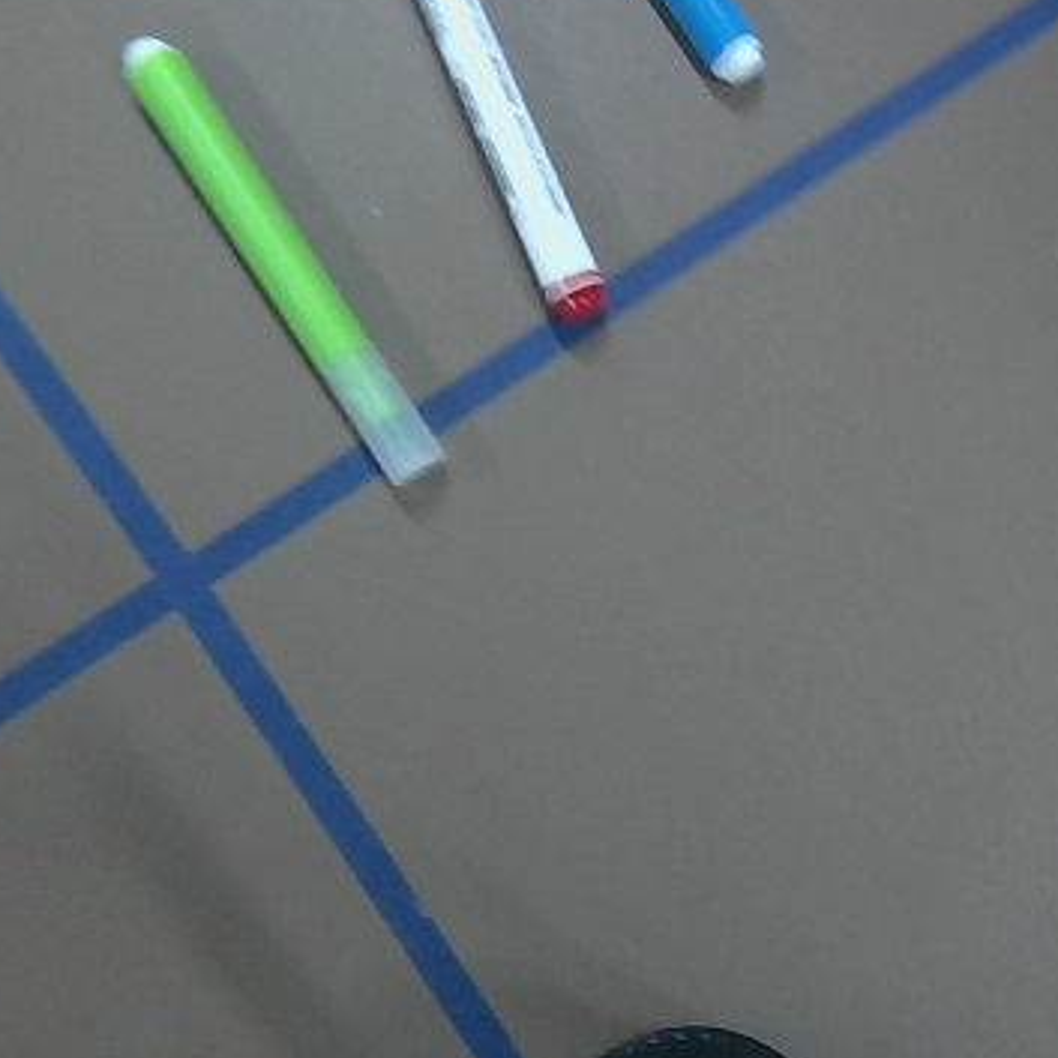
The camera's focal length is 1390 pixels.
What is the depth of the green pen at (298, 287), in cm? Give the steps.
True span ≈ 13.6 cm
Endpoints: (137, 41), (421, 475)
Span in pixels = √((421 − 137)² + (475 − 41)²) = 519 px
Depth = focal length × true span ÷ span in pixels = 1390 × 13.6 ÷ 519 = 36.4 cm
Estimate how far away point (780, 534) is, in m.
0.373
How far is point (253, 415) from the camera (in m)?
0.364
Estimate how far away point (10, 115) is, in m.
0.368
